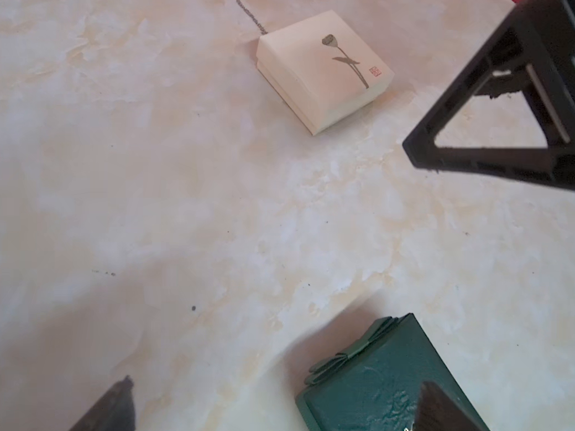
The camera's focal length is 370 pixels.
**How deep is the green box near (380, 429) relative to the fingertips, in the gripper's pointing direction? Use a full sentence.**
The fingertips would come level with the green box near (380, 429) after a forward move of 56 millimetres.

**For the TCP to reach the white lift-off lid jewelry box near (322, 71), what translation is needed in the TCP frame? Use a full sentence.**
Relative to the gripper's fingertips, the white lift-off lid jewelry box near (322, 71) is positioned 38 millimetres to the right, 27 millimetres up and 257 millimetres forward.

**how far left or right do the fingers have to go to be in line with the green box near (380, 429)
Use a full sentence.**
Measured sideways from the fingers, the position of the green box near (380, 429) is 53 millimetres to the right.

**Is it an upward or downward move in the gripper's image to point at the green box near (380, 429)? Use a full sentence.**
In the camera picture, the jaws need to travel toward the green box near (380, 429) by going down.

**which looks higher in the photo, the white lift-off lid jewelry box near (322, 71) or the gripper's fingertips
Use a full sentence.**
In the photo, the white lift-off lid jewelry box near (322, 71) appears higher than the gripper's fingertips.

